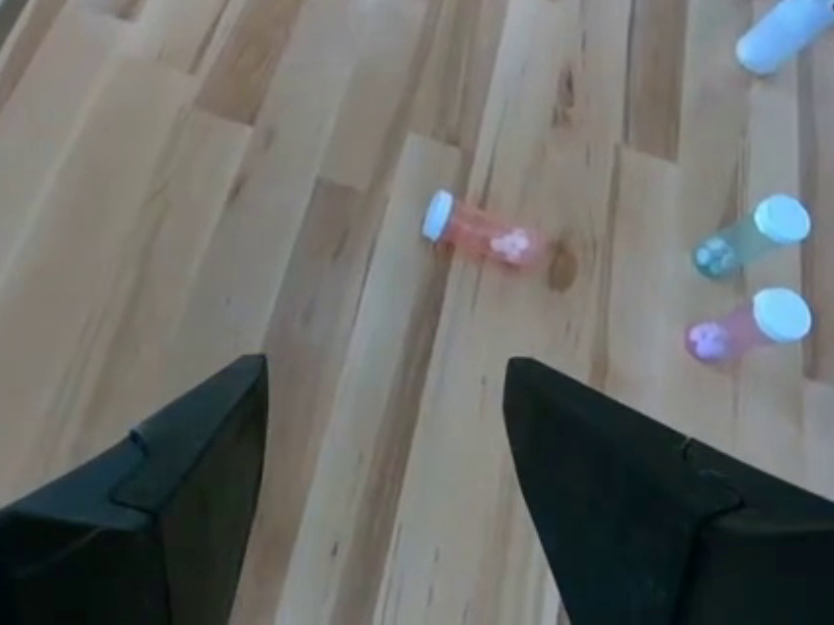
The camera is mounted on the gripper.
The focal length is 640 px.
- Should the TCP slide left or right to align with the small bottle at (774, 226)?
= right
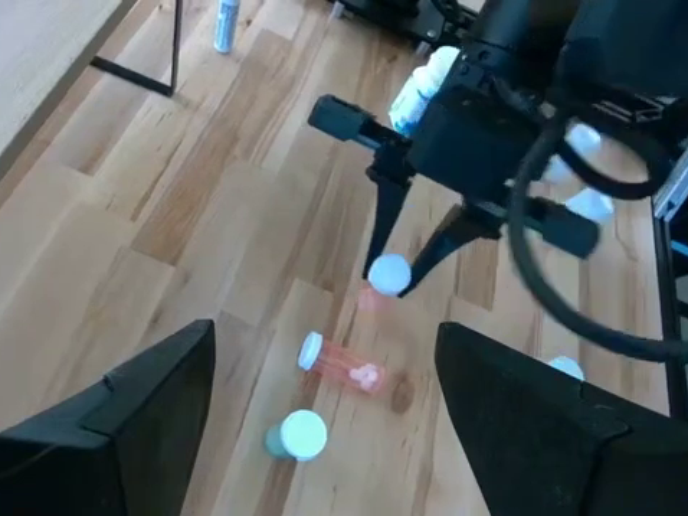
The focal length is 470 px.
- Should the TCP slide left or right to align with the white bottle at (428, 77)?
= right
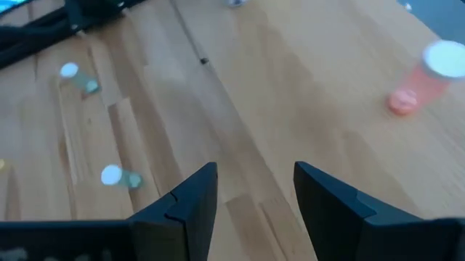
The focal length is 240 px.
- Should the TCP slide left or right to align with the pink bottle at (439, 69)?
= right
